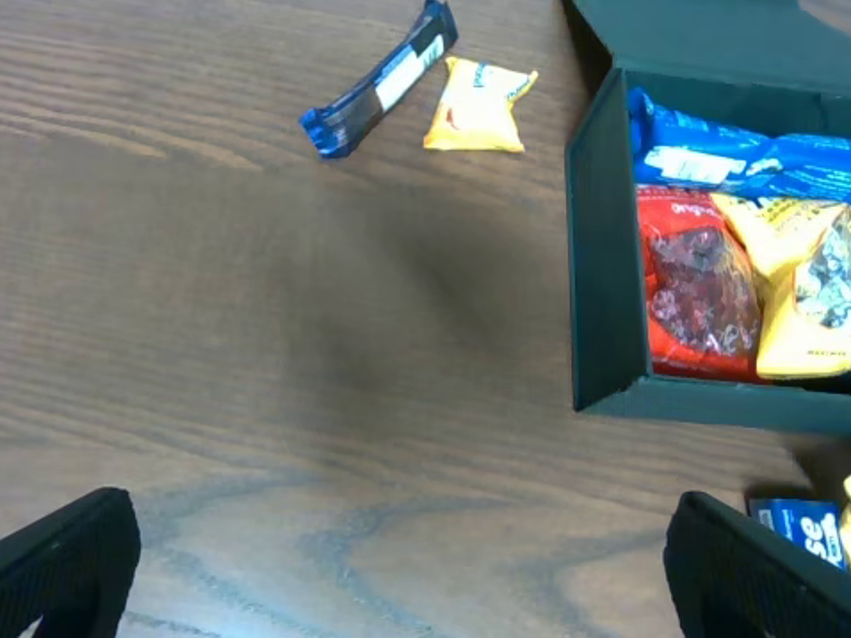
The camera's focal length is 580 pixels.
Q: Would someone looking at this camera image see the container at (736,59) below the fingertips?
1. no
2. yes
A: 1
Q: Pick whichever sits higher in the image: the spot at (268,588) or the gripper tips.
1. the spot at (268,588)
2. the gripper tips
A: 2
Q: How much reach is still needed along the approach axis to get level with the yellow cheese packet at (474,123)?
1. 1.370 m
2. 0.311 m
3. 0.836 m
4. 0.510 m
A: 2
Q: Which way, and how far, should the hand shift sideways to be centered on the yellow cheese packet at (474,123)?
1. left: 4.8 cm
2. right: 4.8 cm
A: 2
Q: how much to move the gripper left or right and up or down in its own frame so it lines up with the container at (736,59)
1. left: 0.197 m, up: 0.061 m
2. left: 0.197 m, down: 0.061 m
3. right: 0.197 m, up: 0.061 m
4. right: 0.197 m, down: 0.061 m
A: 3
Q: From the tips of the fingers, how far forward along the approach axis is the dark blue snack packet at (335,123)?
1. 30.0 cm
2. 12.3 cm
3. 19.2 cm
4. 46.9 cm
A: 1
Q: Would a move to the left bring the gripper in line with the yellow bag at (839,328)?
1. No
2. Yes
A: 1
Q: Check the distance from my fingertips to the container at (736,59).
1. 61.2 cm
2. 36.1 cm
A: 2
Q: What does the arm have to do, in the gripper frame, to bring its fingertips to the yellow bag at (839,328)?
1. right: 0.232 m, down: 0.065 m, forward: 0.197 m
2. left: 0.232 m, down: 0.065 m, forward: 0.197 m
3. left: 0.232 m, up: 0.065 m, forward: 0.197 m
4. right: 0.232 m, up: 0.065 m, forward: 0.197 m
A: 1
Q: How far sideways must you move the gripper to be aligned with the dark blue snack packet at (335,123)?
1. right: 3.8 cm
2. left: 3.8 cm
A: 2
